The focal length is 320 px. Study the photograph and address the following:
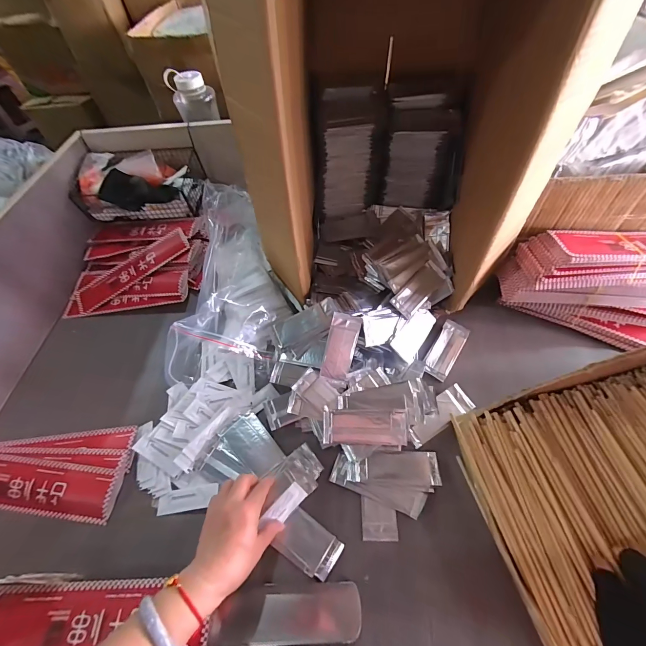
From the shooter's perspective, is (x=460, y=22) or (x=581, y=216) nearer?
(x=581, y=216)

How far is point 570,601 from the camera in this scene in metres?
0.34

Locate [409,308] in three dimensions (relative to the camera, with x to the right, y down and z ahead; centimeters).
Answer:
(15.6, -2.7, 58.4)

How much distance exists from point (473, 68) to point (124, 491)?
34.57 inches

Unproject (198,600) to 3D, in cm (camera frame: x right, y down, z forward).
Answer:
(-12.8, 28.5, 33.2)

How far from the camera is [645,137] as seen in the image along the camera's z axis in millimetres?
513

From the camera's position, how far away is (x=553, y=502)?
15.47 inches

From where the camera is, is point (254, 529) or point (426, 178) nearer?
point (254, 529)

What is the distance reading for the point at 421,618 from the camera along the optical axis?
0.38 meters

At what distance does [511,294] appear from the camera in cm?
58.3

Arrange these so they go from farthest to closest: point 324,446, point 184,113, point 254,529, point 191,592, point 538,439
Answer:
point 184,113 > point 324,446 > point 538,439 > point 254,529 > point 191,592

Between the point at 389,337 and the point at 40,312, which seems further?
the point at 40,312

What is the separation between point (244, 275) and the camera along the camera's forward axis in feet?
2.09

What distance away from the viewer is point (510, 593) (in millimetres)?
389

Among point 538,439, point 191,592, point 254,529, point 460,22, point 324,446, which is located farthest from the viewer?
point 460,22

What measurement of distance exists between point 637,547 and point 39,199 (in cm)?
109.6

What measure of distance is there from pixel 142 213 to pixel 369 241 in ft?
1.77

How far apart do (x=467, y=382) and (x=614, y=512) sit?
23.4cm

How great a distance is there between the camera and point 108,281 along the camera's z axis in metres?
0.73

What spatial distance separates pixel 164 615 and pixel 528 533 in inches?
16.10

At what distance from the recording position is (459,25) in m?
0.66

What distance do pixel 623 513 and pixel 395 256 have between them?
0.47 metres

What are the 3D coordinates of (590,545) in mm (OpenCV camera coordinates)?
(301, 251, 365)
